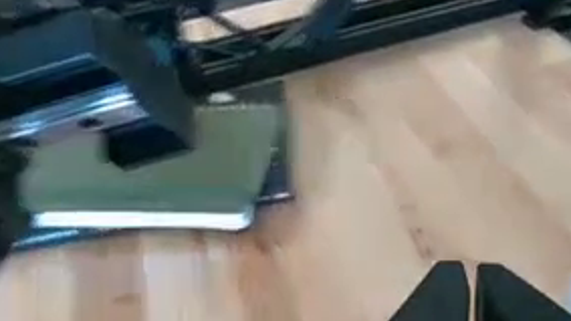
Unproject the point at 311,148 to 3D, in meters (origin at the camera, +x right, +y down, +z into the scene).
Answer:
(0.023, -0.009, 0.521)

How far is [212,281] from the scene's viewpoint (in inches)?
16.74

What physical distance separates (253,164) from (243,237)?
0.182 ft

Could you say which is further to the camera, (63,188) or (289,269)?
(63,188)

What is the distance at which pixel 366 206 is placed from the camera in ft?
1.481

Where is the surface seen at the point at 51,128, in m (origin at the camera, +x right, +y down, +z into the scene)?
(-0.063, -0.009, 0.194)

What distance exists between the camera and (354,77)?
1.957 ft

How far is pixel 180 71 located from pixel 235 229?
0.652 feet

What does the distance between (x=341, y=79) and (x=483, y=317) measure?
20.51 inches

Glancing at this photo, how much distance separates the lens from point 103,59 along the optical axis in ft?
0.570

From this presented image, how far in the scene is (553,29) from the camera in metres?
0.602

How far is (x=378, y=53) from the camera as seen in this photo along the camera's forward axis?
2.047 ft

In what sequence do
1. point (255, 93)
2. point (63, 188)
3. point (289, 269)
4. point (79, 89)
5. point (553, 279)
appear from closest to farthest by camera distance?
point (79, 89) < point (553, 279) < point (289, 269) < point (63, 188) < point (255, 93)

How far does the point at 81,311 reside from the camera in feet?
1.408

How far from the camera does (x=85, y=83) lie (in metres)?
0.182

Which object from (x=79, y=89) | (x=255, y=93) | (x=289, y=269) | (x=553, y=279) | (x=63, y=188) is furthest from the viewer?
(x=255, y=93)

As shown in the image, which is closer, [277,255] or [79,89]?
[79,89]

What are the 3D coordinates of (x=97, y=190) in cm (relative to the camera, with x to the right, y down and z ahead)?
(-12.8, 2.2, 48.7)

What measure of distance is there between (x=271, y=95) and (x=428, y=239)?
210 mm

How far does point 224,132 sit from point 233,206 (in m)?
0.090

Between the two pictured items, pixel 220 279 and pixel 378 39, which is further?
pixel 378 39

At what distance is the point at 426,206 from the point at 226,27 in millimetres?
282

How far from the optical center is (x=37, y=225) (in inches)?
18.94
